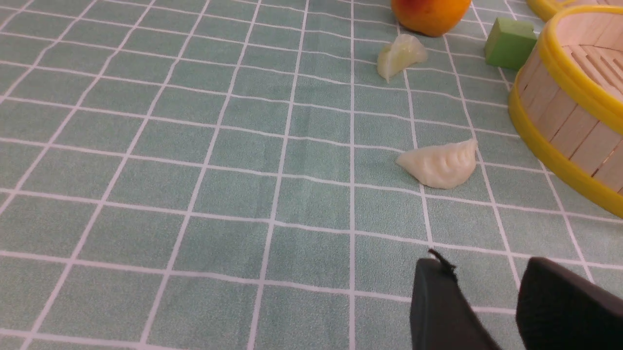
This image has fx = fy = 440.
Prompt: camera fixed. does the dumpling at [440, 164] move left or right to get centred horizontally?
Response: Left.

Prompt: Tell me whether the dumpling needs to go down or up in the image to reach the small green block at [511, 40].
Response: Up.

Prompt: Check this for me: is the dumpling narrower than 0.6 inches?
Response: No.

